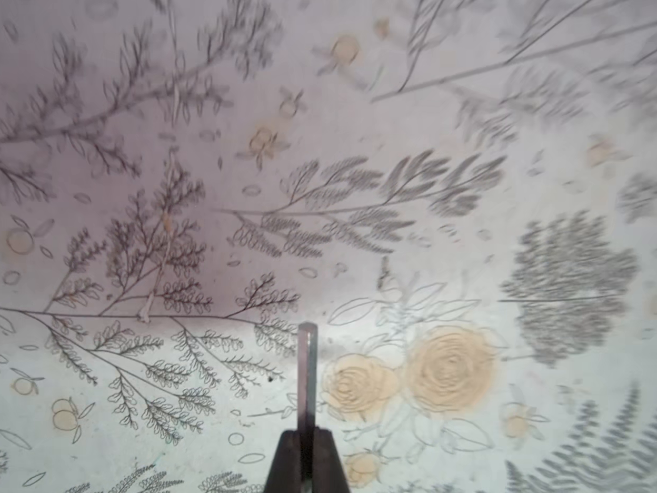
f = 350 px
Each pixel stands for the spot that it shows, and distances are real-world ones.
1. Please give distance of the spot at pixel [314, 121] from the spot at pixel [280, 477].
105 millimetres.
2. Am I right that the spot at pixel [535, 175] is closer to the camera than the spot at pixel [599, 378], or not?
Yes.
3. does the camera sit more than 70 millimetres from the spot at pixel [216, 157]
Yes.
